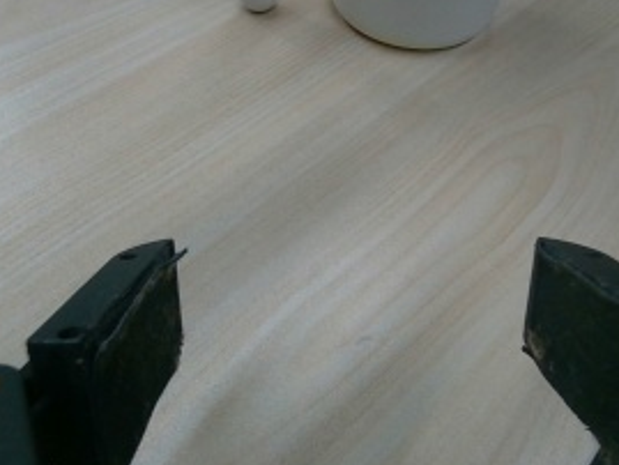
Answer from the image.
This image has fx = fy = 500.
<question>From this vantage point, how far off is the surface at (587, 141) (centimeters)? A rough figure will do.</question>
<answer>18 cm.</answer>
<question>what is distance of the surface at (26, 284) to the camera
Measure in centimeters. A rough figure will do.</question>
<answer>14 cm.</answer>
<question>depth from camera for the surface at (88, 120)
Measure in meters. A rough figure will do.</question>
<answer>0.18 m.</answer>
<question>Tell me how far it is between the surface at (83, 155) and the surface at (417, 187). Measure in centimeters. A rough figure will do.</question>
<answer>11 cm.</answer>
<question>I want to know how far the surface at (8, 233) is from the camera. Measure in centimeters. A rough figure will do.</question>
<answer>15 cm.</answer>
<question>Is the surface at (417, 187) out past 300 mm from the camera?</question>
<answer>No.</answer>
